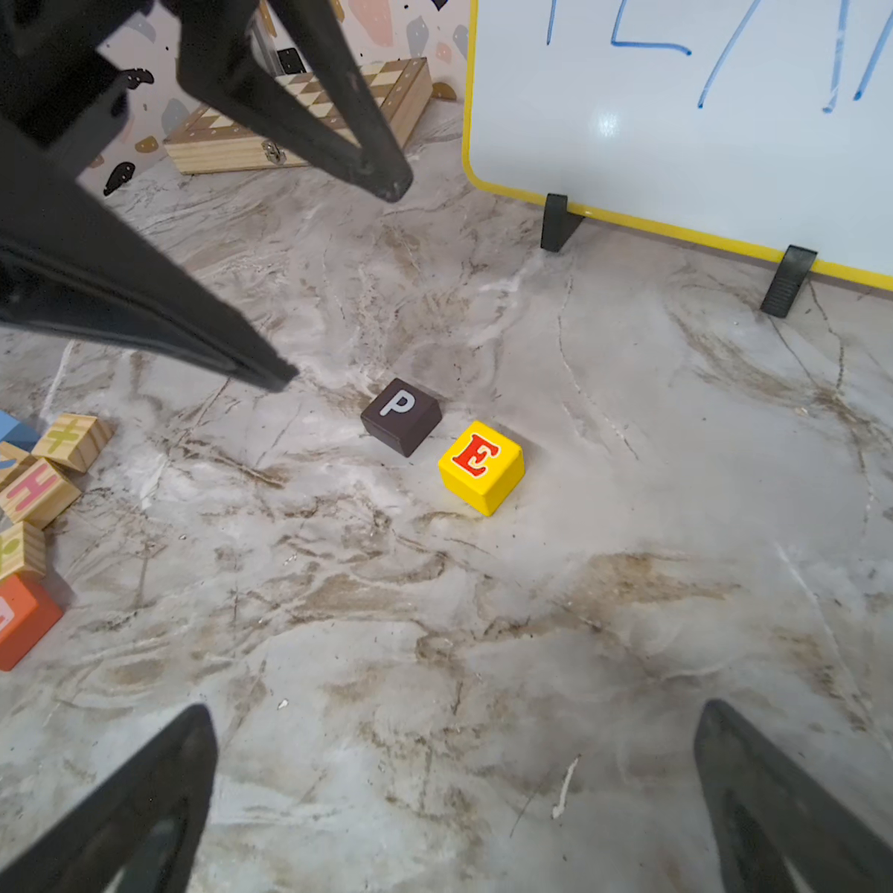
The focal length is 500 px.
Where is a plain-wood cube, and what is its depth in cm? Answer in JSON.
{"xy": [77, 435], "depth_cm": 29.0}
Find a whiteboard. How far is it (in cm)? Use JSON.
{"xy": [886, 135], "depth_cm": 21.7}
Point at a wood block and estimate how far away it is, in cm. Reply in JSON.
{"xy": [13, 553], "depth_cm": 24.9}
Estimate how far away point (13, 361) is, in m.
0.373
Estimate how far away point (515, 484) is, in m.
0.232
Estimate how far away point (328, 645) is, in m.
0.209
